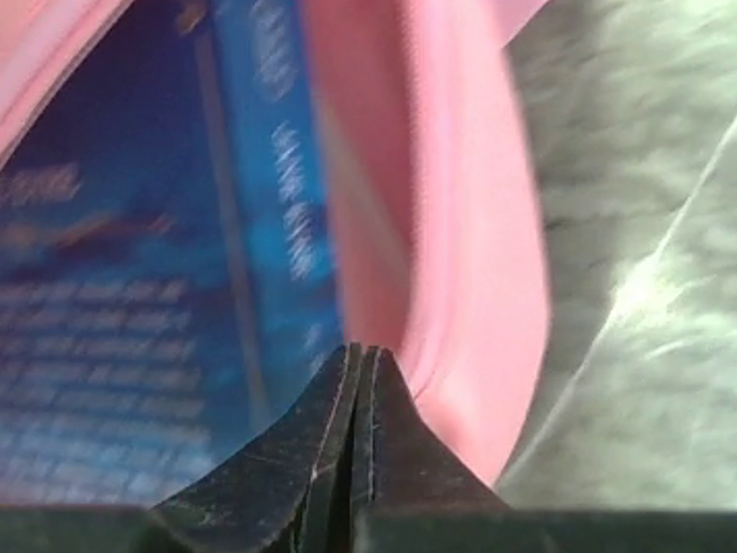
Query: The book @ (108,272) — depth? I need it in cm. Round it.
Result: Somewhere near 18 cm.
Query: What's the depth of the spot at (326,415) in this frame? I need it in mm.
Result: The camera is 108 mm from the spot at (326,415).
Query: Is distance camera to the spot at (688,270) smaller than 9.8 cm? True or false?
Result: false
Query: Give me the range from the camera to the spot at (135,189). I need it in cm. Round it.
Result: Around 17 cm.
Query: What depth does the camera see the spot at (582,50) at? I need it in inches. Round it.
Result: Somewhere near 8 in.
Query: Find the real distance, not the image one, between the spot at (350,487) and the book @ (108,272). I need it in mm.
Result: Somewhere around 107 mm.
